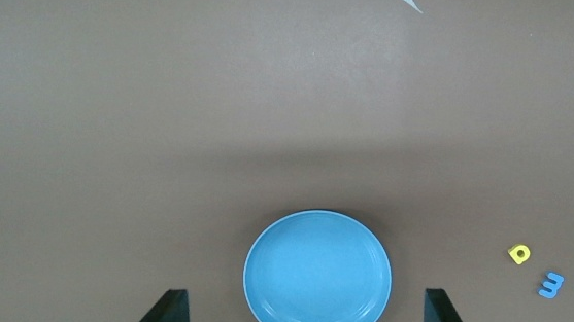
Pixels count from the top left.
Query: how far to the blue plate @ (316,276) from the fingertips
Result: Around 16.0 inches to the blue plate @ (316,276).
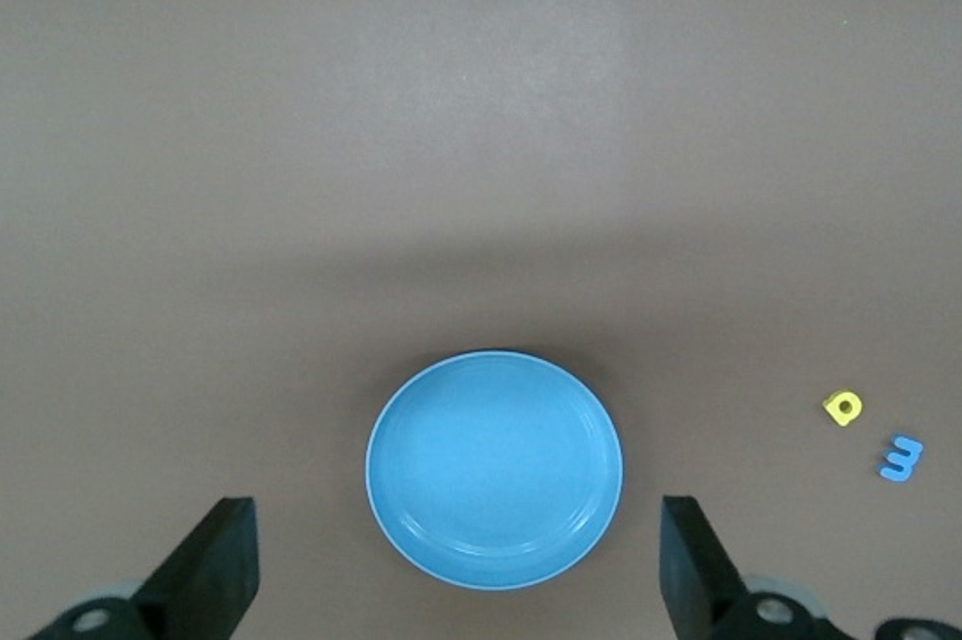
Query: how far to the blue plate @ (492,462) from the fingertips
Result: Around 15.6 inches to the blue plate @ (492,462).
